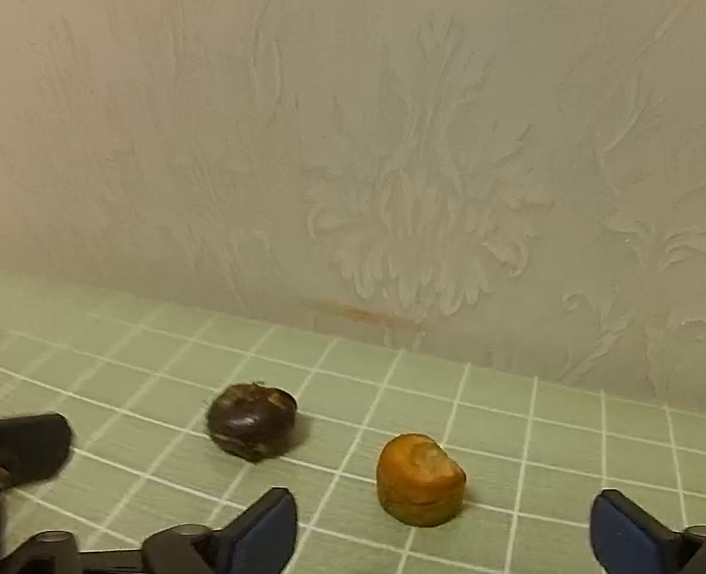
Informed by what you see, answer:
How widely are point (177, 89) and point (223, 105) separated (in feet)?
0.116

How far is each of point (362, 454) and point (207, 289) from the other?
0.623 ft

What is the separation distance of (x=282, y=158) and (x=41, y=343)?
182 mm

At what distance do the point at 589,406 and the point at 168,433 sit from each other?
214 mm

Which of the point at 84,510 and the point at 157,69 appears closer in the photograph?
the point at 84,510

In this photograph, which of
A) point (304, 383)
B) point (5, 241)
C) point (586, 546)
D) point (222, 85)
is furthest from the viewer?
point (5, 241)

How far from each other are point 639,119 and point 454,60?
0.101 metres

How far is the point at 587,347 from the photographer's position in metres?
0.340

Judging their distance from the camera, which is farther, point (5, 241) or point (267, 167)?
point (5, 241)

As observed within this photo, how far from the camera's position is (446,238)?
0.346 meters

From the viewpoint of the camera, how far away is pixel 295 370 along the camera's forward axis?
1.077 ft

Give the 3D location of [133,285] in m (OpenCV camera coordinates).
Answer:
(-0.159, -0.003, 0.432)

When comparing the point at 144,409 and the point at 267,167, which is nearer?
the point at 144,409

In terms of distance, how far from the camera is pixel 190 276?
1.355ft

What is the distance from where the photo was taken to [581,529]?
22.7 centimetres

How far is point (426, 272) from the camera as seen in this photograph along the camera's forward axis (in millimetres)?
357

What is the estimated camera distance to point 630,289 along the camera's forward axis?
1.049 ft

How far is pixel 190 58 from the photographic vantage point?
13.99 inches

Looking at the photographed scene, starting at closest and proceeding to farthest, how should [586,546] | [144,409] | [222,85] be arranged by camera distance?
[586,546], [144,409], [222,85]

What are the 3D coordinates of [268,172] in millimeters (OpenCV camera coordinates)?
(-51, -68, 367)

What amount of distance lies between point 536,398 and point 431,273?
0.309ft

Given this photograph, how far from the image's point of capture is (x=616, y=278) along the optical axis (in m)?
0.320

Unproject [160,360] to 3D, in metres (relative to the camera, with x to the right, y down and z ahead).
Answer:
(-0.107, 0.038, 0.330)
